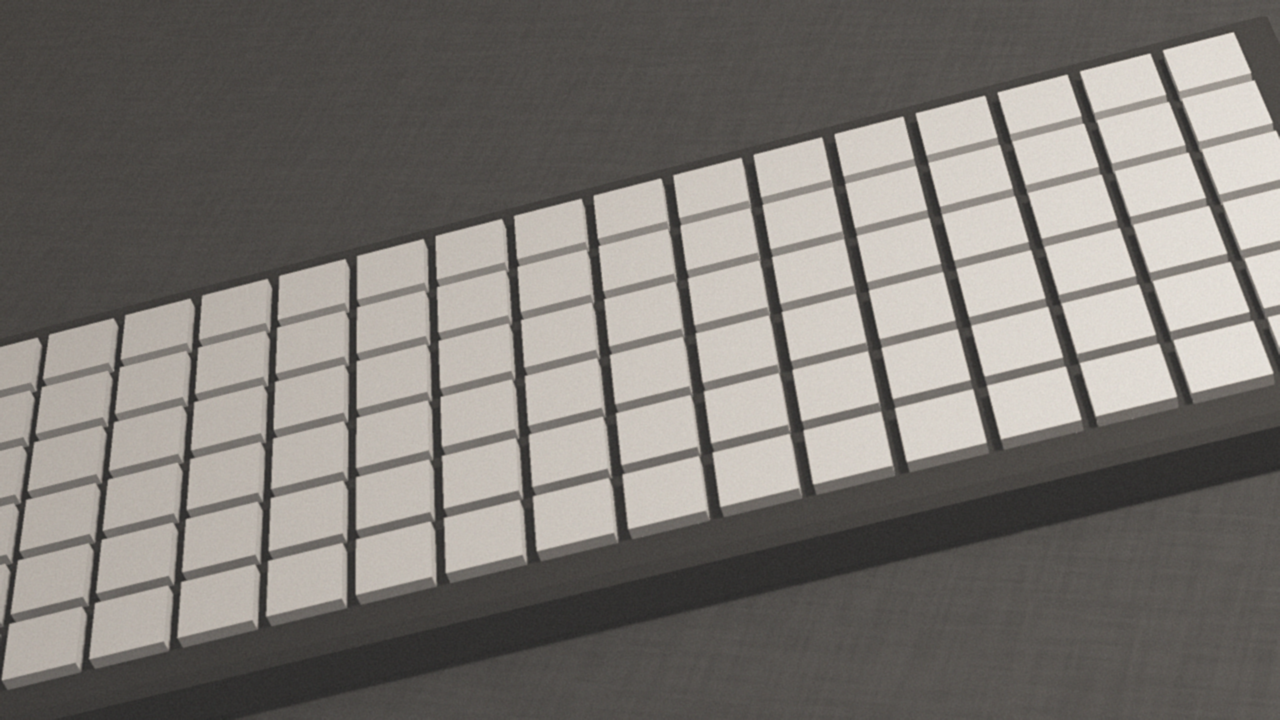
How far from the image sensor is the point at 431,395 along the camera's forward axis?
0.603 metres

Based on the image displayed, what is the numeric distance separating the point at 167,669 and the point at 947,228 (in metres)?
0.189

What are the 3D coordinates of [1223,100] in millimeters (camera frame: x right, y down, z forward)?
(127, -57, 604)

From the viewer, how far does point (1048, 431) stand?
544 millimetres

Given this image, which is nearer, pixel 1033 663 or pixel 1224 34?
pixel 1033 663

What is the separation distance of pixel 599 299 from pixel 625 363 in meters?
0.028

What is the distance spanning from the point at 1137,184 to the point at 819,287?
71 millimetres

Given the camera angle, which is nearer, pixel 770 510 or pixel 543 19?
pixel 770 510

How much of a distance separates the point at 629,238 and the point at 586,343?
0.122ft

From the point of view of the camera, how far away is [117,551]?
1.925 ft

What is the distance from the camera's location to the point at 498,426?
585 millimetres

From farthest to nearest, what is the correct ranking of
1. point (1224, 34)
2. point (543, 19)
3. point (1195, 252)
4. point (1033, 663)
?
point (543, 19) > point (1224, 34) > point (1195, 252) > point (1033, 663)

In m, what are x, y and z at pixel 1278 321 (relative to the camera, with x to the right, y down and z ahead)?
(0.127, -0.008, 0.548)

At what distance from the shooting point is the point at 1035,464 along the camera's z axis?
54.1 cm

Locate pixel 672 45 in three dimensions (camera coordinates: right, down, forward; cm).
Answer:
(0.8, -8.0, 70.4)

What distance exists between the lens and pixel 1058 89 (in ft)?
2.039

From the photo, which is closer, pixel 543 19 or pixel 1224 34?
pixel 1224 34

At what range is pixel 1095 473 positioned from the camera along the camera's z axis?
1.767ft

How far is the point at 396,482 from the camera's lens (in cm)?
58.0

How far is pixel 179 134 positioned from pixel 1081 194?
258 millimetres

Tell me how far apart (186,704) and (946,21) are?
0.257 metres

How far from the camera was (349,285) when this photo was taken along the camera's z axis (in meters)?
0.640

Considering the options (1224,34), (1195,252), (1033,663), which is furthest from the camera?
(1224,34)
